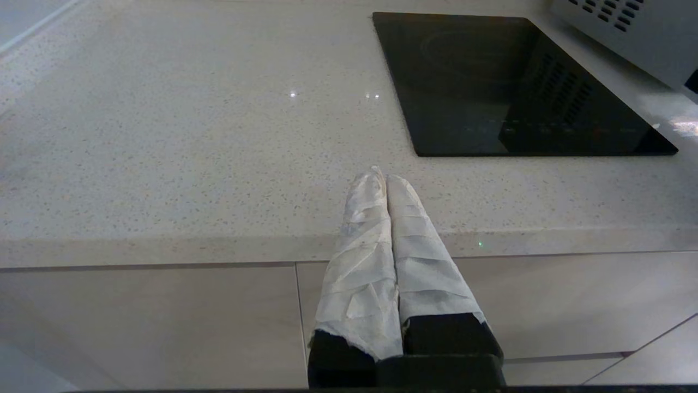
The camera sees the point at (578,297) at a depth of 0.405 m.
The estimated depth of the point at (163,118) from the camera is 0.445 m.
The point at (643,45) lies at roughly 0.553 m from the camera.
